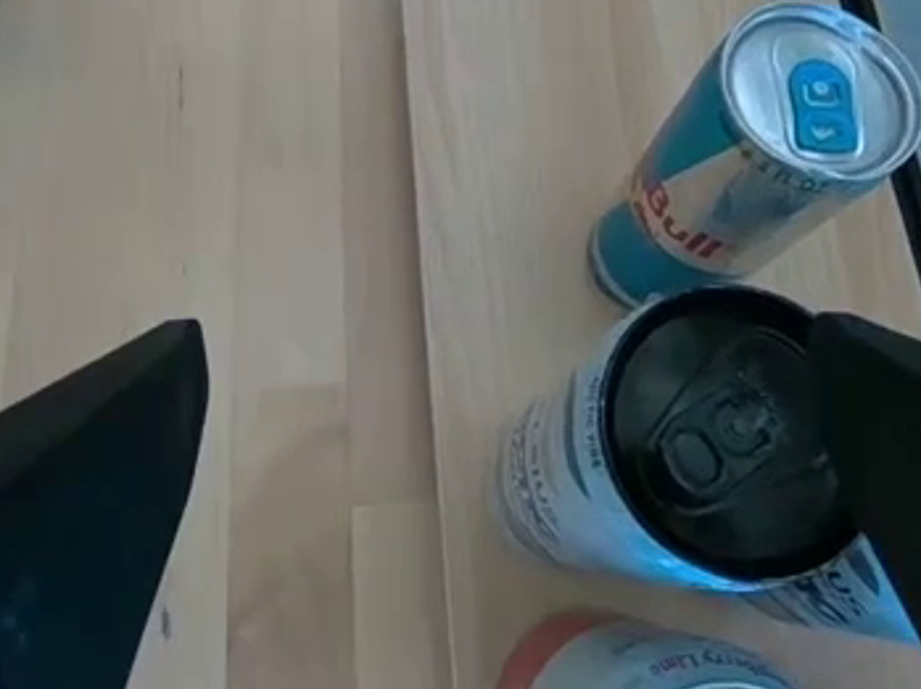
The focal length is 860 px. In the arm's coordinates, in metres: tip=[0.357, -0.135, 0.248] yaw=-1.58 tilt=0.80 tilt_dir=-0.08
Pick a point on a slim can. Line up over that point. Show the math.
Slim can: pixel (589, 656)
Spot straight below the gripper: (402, 544)
Offset right in the picture ≈ 0.044 m
Offset up in the picture ≈ -0.037 m
Picture right, in the arm's axes = (cos(yaw), sin(yaw)) = (cos(-1.58), sin(-1.58)) = (-0.009, -1.000)
Picture up, in the arm's axes = (-sin(yaw), cos(yaw)) = (1.000, -0.009)
Move = offset right * picture right + offset up * picture up = 0.044 * (-0.009, -1.000) + (-0.037) * (1.000, -0.009) = (-0.037, -0.044) m
Goal = tip + move = (0.357, -0.135) + (-0.037, -0.044) = (0.320, -0.179) m
Distance to move = sqrt((-0.037)^2 + (-0.044)^2) = 0.057 m
Lined up before moving (within 0.02 m)? 0.057 >= 0.02, so no
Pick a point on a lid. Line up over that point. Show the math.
Lid: pixel (819, 80)
Spot straight below the gripper: (402, 544)
Offset right in the picture ≈ 0.095 m
Offset up in the picture ≈ 0.094 m
Picture right, in the arm's axes = (cos(yaw), sin(yaw)) = (cos(-1.58), sin(-1.58)) = (-0.009, -1.000)
Picture up, in the arm's axes = (-sin(yaw), cos(yaw)) = (1.000, -0.009)
Move = offset right * picture right + offset up * picture up = 0.095 * (-0.009, -1.000) + 0.094 * (1.000, -0.009) = (0.093, -0.096) m
Goal = tip + move = (0.357, -0.135) + (0.093, -0.096) = (0.450, -0.231) m
Distance to move = sqrt(0.093^2 + (-0.096)^2) = 0.134 m
Lined up before moving (within 0.02 m)? 0.134 >= 0.02, so no
